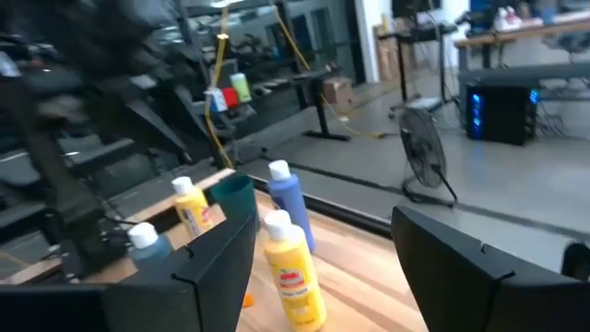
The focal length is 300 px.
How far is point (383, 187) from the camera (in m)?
2.30
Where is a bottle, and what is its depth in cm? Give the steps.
Location: (288, 254)
Edges: (274, 276), (312, 265)
Size in the image = sqrt((312 - 274)**2 + (276 - 265)**2) = 40 px
Real size ~ 4.5 cm
Distance = focal length * real size / size in the image = 300 * 4.5 / 40 = 33.8 cm
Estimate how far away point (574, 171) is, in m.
1.94
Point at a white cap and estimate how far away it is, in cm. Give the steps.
Location: (142, 233)
Edges: (137, 224), (148, 246)
Size in the image = sqrt((148 - 137)**2 + (246 - 224)**2) = 25 px
Real size ~ 3.1 cm
Distance = focal length * real size / size in the image = 300 * 3.1 / 25 = 37.2 cm
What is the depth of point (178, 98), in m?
0.30
